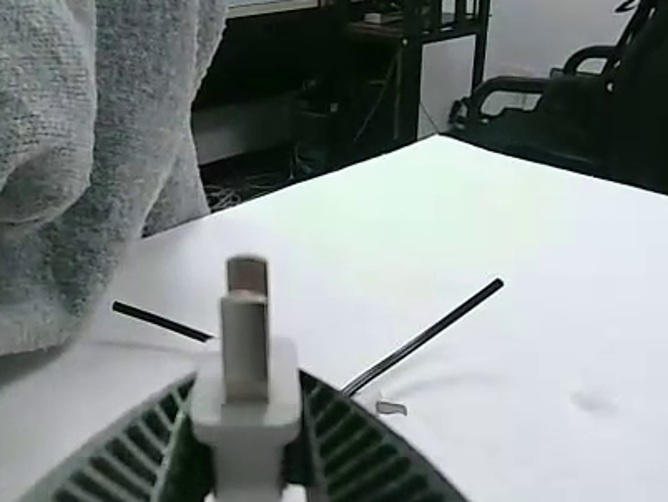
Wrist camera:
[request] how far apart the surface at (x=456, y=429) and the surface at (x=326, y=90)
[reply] Looks like 81.2 inches.
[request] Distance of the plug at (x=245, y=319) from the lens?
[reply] About 4.3 inches from the camera.
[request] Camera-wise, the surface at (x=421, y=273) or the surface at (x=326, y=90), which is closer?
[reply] Going with the surface at (x=421, y=273).
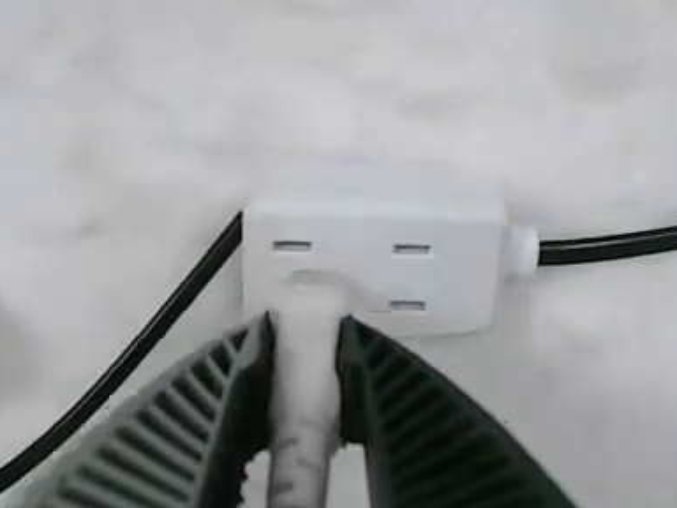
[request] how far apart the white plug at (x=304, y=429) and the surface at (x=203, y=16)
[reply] Looks like 3.3 inches.
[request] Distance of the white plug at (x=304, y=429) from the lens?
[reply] About 4.8 inches from the camera.
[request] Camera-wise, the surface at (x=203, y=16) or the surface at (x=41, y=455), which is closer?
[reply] Going with the surface at (x=203, y=16).
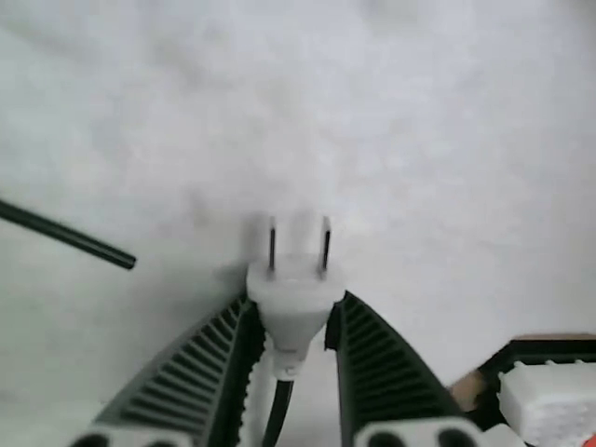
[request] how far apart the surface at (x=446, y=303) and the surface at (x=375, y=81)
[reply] Looks like 3.4 inches.
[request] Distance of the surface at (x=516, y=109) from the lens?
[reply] About 4.2 inches from the camera.
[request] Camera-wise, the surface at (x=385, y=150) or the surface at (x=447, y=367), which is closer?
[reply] Going with the surface at (x=385, y=150).
